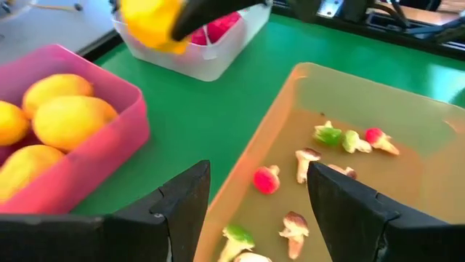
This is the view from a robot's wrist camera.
(1) Looking at this frame, how far are the fingertips from the pink basket at pixel (117,138)?
Solution: My estimate: 7.5 inches.
(2) For alignment with the tan basket at pixel (285,95), would you move the gripper left or right?
Solution: Going by the photo, right.
(3) From the camera, how far is the tan basket at pixel (285,95)?
Solution: Roughly 10.9 inches from the viewpoint.
